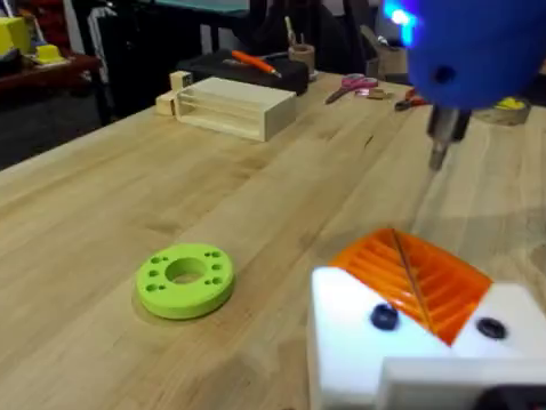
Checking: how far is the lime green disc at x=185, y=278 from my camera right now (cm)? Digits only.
40.4
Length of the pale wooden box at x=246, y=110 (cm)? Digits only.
21.2
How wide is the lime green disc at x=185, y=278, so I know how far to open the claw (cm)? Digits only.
8.7
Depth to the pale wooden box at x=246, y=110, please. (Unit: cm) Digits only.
68.3
